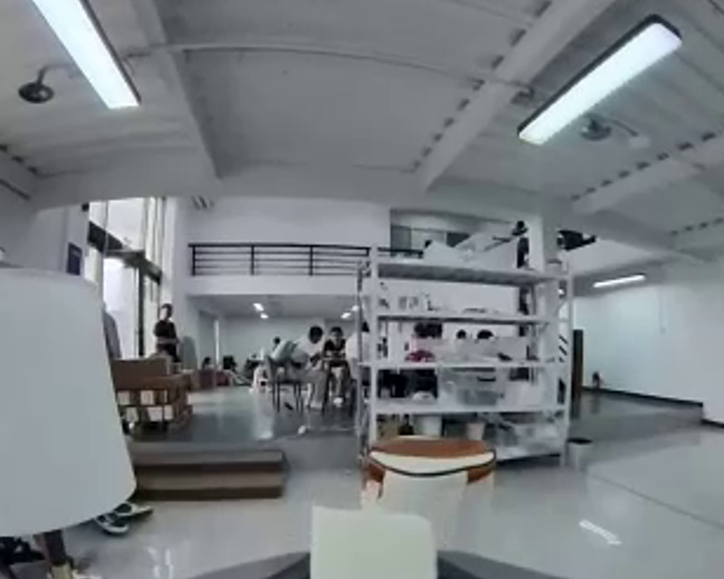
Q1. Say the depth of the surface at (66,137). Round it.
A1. Close to 245 centimetres.

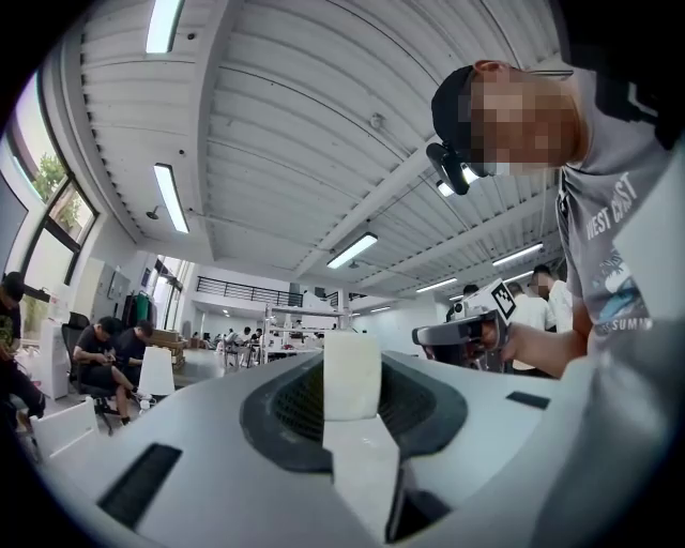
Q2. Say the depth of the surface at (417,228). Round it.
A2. Close to 254 centimetres.

